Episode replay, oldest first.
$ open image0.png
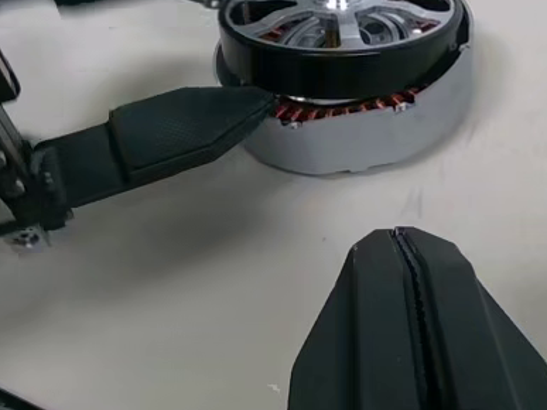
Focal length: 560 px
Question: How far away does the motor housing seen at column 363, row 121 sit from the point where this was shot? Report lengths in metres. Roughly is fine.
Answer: Roughly 0.17 metres from the viewpoint.

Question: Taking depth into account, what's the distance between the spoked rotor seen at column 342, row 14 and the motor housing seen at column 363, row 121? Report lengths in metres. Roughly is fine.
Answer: Looks like 0.04 metres.

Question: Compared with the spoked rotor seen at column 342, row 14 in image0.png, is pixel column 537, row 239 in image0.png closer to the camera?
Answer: yes

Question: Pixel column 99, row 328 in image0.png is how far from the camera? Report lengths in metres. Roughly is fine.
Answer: That's 0.18 metres.

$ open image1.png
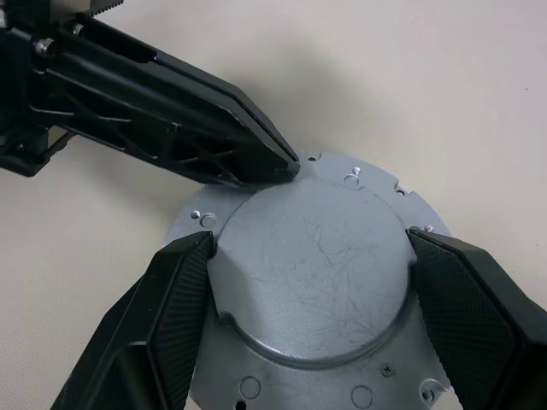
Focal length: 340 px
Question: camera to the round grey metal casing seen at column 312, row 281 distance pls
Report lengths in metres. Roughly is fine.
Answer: Looks like 0.09 metres.

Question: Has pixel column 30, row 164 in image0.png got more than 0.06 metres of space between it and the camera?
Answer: yes

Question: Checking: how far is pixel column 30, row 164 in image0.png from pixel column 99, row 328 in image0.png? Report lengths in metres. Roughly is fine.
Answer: Just about 0.06 metres.

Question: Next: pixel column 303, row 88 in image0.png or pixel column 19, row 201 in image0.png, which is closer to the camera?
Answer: The nearer one is pixel column 19, row 201 in image0.png.

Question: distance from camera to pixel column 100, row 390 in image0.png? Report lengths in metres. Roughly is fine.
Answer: Roughly 0.17 metres from the viewpoint.

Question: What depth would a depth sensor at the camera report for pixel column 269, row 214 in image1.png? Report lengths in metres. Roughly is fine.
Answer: About 0.10 metres.

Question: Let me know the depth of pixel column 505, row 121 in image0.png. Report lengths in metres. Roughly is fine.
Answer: 0.19 metres.

